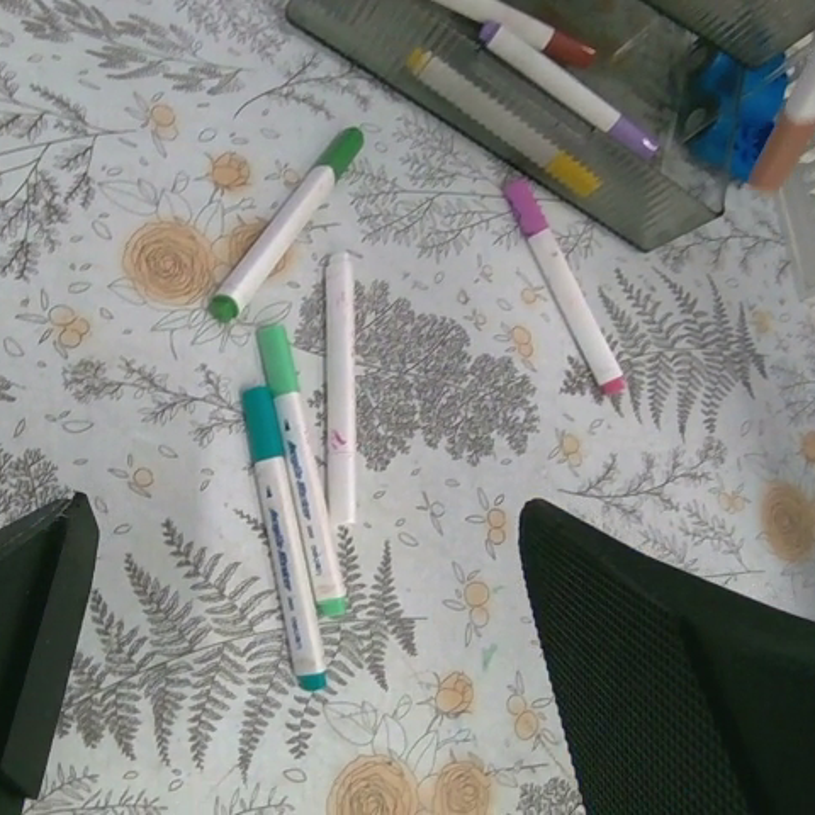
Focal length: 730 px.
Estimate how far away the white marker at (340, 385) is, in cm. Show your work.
True size ≈ 12.3 cm
Endpoints: (339, 253), (342, 525)
Apparent size = √((342 - 339)² + (525 - 253)²) = 272 px
Distance = focal length · true size / apparent size = 730 · 12.3 / 272 = 33.0 cm
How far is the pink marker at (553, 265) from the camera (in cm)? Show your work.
True size ≈ 12.3 cm
Endpoints: (513, 182), (616, 393)
Apparent size = √((616 - 513)² + (393 - 182)²) = 235 px
Distance = focal length · true size / apparent size = 730 · 12.3 / 235 = 38.2 cm
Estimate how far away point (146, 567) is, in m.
0.279
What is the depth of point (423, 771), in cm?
30.0
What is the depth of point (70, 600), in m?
0.135
